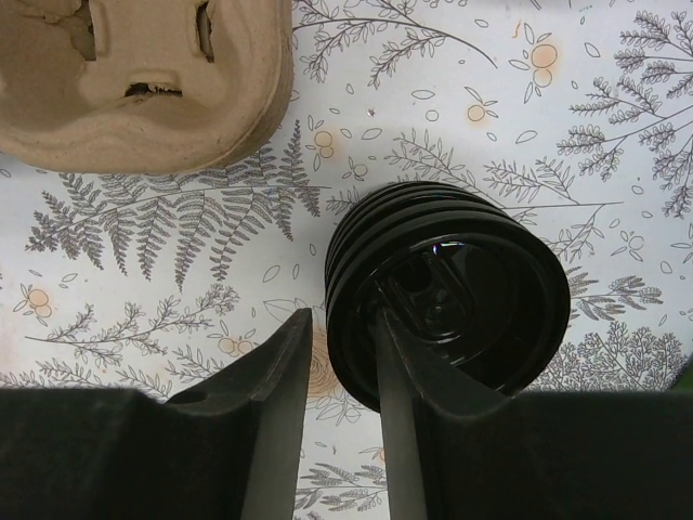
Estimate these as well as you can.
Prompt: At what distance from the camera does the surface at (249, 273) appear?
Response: approximately 23.1 cm

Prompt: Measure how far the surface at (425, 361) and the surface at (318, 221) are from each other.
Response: approximately 14.2 cm

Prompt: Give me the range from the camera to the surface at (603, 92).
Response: approximately 21.4 cm

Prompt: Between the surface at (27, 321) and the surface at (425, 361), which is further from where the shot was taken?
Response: the surface at (27, 321)

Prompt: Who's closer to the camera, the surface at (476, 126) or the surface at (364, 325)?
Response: the surface at (364, 325)

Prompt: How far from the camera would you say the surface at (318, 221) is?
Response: approximately 22.6 cm

